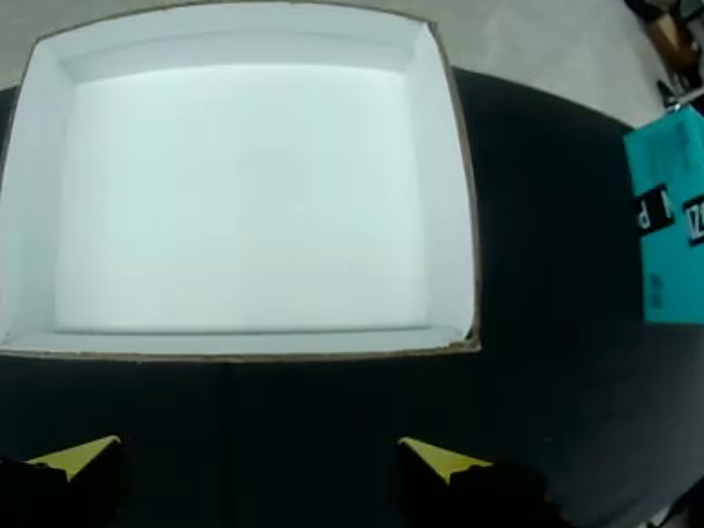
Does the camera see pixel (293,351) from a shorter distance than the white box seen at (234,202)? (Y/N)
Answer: Y.
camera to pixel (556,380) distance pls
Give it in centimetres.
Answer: 40.8 centimetres.
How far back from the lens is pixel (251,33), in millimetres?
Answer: 311 millimetres.
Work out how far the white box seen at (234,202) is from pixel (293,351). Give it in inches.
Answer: 6.3 inches.
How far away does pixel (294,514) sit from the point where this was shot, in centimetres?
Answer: 32.7 centimetres.
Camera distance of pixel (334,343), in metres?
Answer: 0.283 metres.
